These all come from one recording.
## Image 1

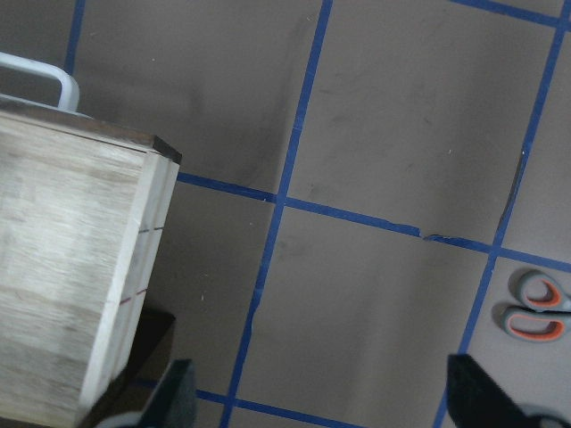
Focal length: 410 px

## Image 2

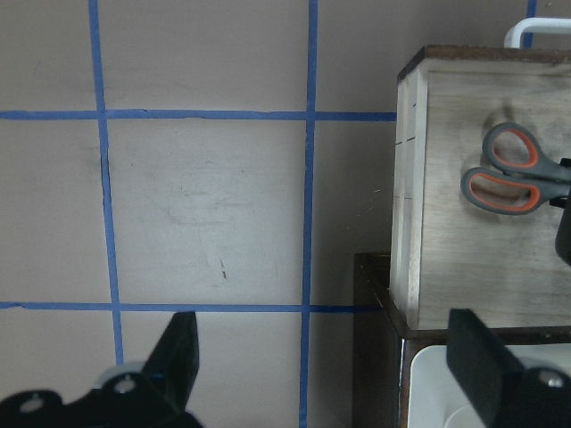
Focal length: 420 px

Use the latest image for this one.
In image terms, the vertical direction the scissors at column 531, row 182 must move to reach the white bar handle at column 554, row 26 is up.
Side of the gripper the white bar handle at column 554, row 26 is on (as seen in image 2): right
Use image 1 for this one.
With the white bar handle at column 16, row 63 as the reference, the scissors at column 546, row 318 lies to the right in the picture.
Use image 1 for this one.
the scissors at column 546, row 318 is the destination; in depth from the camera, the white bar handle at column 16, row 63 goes farther
